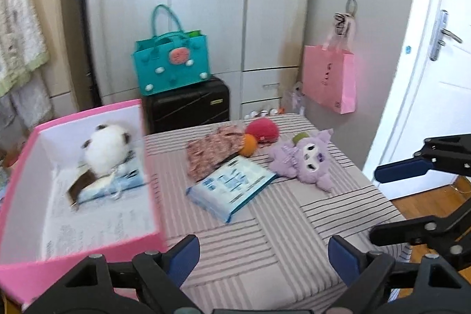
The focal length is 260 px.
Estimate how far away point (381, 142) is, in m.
1.01
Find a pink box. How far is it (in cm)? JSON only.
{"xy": [47, 250], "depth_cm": 26.3}
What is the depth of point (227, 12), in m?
1.01
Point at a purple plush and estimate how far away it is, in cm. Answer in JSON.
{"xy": [305, 161], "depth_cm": 41.7}
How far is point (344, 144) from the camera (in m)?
1.19
